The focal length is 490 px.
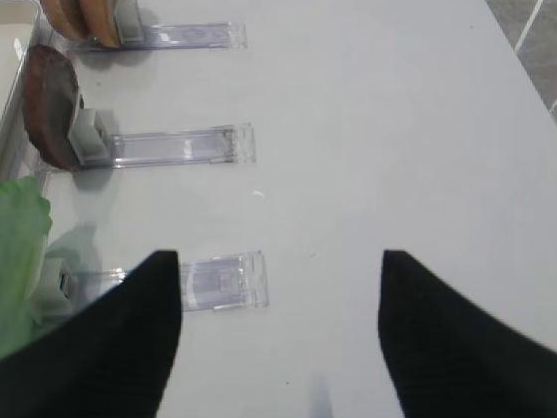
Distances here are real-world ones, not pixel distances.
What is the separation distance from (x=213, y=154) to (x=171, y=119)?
5.6 centimetres

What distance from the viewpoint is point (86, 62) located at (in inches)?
18.32

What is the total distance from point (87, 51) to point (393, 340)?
1.502 ft

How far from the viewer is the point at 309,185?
1.285ft

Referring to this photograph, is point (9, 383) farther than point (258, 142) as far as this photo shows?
No

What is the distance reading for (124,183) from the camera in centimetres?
38.8

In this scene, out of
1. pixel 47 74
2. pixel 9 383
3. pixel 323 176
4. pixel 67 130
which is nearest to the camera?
pixel 9 383

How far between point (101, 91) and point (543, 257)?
39.4 cm

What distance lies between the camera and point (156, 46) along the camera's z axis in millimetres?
478

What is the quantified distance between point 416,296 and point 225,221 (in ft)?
0.932

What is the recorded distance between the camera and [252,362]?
1.028ft

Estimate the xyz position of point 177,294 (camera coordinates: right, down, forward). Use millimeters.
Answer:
(-24, 20, 116)

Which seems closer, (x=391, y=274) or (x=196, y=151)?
(x=391, y=274)

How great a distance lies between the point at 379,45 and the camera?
48.9 cm

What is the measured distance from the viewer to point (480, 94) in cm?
45.3

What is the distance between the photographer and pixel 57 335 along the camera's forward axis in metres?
0.081

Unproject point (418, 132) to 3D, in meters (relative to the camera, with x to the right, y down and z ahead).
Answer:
(0.123, -0.068, 0.426)

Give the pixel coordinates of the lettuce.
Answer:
(4, 257)
